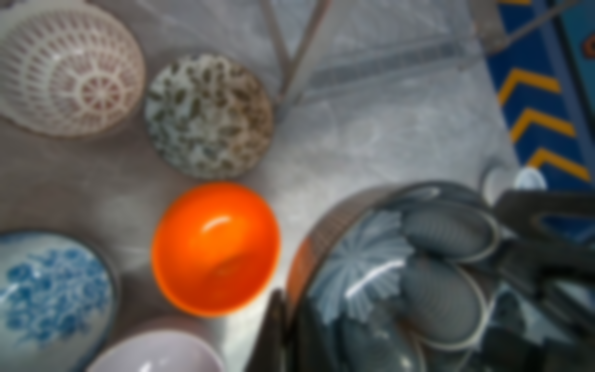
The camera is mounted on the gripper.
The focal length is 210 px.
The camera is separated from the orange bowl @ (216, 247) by 9 in.
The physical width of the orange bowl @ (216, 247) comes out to 4 in.
